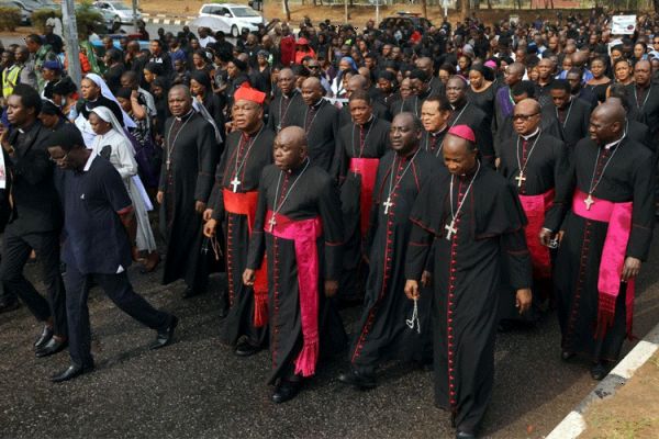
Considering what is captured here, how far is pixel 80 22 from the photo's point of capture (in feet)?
87.5

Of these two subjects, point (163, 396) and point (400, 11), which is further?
point (400, 11)

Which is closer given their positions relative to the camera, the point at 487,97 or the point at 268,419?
the point at 268,419

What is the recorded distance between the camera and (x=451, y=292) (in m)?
4.17

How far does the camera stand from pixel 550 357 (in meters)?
5.29

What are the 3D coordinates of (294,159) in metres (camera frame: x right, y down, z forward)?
(-0.22, -0.38, 4.52)

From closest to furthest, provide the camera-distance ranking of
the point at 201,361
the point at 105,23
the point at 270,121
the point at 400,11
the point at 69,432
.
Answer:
the point at 69,432
the point at 201,361
the point at 270,121
the point at 105,23
the point at 400,11

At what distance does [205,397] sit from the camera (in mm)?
4738

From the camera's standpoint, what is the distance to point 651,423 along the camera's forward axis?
3969 mm

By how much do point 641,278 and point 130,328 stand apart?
472cm

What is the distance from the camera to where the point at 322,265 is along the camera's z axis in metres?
4.68

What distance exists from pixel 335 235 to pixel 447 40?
772 inches

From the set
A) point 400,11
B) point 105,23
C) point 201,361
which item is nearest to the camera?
point 201,361

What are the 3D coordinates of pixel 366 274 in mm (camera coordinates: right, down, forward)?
(326, 491, 6293)

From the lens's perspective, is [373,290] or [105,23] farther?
[105,23]

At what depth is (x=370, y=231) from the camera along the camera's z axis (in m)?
5.43

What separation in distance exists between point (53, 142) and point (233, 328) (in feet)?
6.08

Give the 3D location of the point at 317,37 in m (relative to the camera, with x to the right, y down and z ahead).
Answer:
(-0.34, -5.33, 20.84)

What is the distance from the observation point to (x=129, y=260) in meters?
4.90

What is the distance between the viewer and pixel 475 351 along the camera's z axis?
409 centimetres

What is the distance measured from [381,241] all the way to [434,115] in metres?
1.30

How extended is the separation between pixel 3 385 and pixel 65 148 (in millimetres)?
1731

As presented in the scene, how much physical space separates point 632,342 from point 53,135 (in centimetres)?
446
